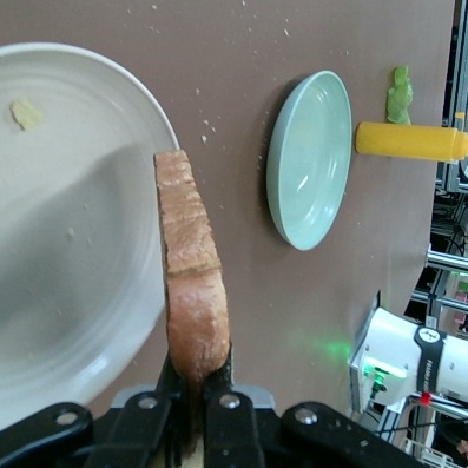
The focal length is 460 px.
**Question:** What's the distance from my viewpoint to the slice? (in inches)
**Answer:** About 5.4 in.

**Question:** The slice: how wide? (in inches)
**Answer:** About 0.7 in.

